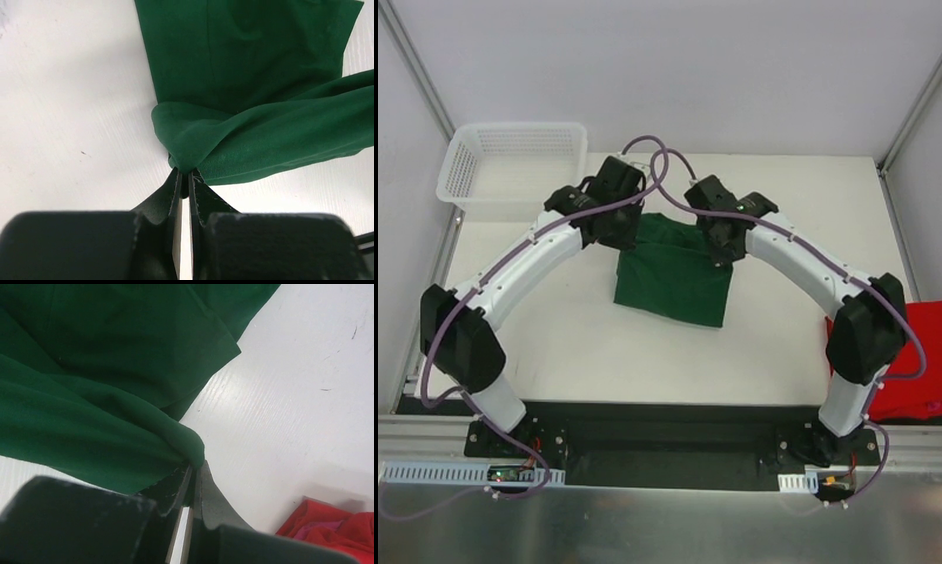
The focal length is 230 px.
Input: Estimate the true distance between the red t-shirt located at (336, 529) and the point at (134, 313). (in meters) Format: JSON
Output: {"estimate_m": 0.390}
Input: Not the pixel distance, the real one: how far is the point at (215, 321) from the point at (154, 308)? (in meters) Format: JSON
Output: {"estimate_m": 0.067}
Input: Please tell me the depth of the red t-shirt located at (336, 529) as seen from the camera. (in meters) Format: JSON
Output: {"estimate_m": 0.324}
Input: What's the depth of the point at (134, 313) in this frame? (in meters) Format: JSON
Output: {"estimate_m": 0.238}
Input: At what distance from the camera does the point at (215, 321) appear? (in meters) Format: JSON
Output: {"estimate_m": 0.241}
Input: Depth estimate for the point at (190, 330), please. (in meters) Format: JSON
Output: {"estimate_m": 0.240}
Input: whether the point at (154, 308) is farther from the viewer than the point at (294, 374)
Format: JSON
Output: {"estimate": false}
Input: I want to know how far the point at (308, 509) is from the camera. (in meters) Format: JSON
Output: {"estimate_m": 0.339}
